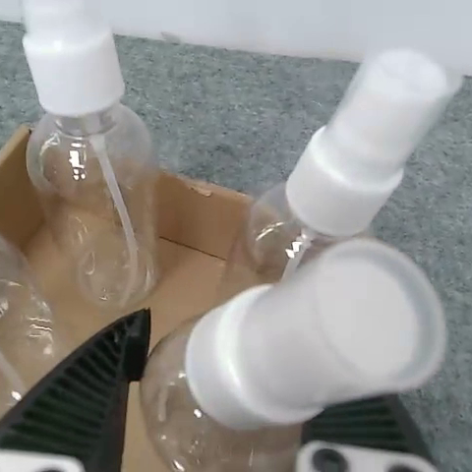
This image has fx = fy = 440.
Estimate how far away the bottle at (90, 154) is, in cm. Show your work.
Real size ≈ 4.1 cm
Opposite edges: (26, 157), (153, 153)
Size in pixels = √((153 − 26)² + (157 − 153)²) = 127 px
Depth = focal length × real size / size in pixels = 440 × 4.1 / 127 = 14.2 cm
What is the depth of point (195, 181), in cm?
19.3
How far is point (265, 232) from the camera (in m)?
0.137
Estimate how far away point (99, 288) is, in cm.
19.7
